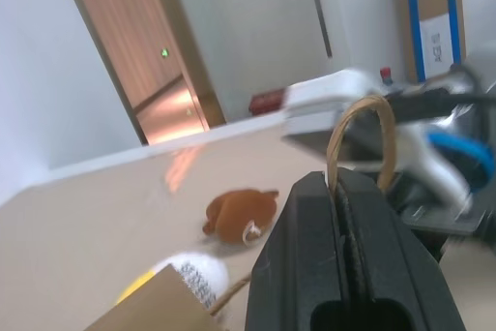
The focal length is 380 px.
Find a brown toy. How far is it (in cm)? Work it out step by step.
Pixel: (240, 214)
Edge pixels: (238, 243), (242, 190)
Span in pixels = sqrt((242 - 238)^2 + (243 - 190)^2) = 53 px
Actual span: about 5.6 cm
Depth = focal length * actual span / span in pixels = 380 * 5.6 / 53 = 40.2 cm
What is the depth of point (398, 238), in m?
0.068
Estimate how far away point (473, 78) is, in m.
0.250
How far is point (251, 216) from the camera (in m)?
0.399
